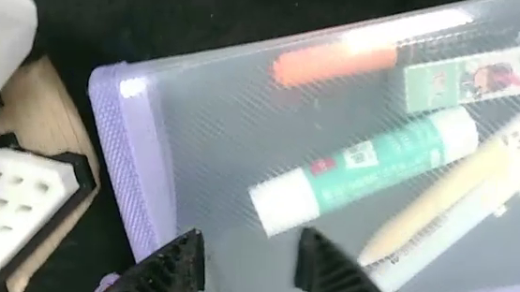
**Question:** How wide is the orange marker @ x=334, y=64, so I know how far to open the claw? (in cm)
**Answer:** I'd put it at 1.3 cm.

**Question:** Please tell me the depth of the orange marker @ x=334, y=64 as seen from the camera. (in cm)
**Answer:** Roughly 15.9 cm from the viewpoint.

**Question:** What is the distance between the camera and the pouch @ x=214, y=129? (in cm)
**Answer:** 16.4 cm, roughly.

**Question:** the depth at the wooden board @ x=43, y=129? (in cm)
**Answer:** Roughly 16.7 cm.

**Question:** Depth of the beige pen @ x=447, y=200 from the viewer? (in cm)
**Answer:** It's about 17.4 cm away.

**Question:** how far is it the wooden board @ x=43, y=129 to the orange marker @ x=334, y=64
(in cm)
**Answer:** Straight line: 11.5 cm.

